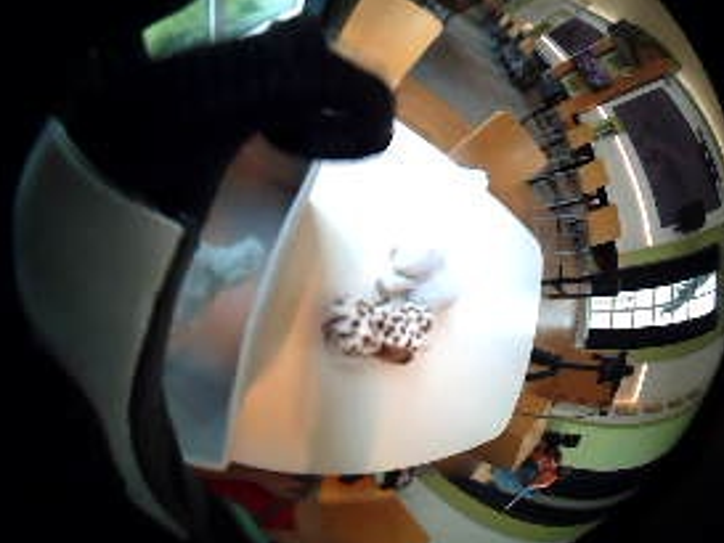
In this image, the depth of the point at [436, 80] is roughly 148.7 cm.
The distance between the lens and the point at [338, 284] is 33.2 cm.
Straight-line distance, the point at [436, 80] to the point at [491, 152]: 177.5 cm.
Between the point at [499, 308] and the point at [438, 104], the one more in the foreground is the point at [499, 308].
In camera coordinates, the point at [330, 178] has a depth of 34.7 cm.
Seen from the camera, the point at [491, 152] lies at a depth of 66.4 cm.
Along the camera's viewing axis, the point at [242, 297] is 25.4 cm out.
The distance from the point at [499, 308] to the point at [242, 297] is 57.4 cm.
